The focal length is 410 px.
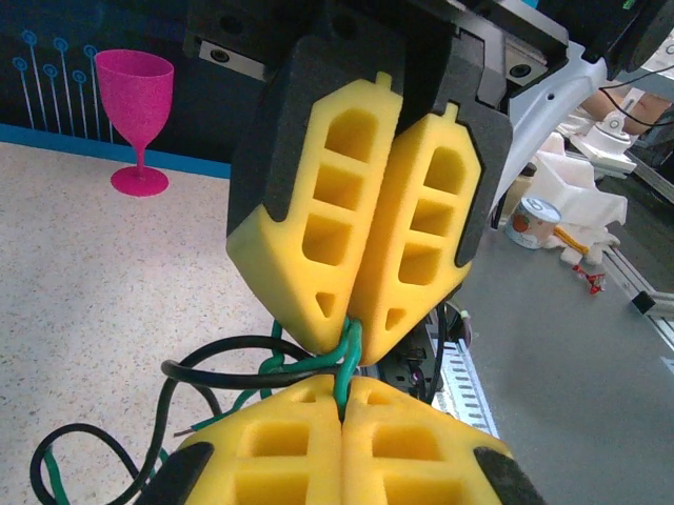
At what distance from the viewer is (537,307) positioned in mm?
607

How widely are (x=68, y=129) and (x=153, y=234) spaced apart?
276 millimetres

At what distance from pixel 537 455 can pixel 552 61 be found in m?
0.43

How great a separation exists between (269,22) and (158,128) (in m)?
0.48

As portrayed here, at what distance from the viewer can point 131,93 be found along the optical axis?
465mm

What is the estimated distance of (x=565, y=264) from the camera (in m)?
0.72

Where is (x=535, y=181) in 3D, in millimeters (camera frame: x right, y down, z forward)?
(373, -132, 765)

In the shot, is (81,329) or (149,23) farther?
(149,23)

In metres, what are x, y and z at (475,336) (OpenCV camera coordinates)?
(0.179, 0.109, 0.528)

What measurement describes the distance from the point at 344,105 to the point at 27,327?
1.391ft

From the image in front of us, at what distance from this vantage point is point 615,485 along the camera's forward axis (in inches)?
16.44

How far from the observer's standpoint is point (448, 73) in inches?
3.64

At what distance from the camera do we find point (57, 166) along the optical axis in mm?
557

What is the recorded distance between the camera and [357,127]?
90mm

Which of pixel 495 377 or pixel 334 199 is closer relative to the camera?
pixel 334 199

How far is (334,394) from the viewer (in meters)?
0.08

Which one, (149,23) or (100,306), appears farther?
(149,23)

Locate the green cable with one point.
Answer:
(344, 363)
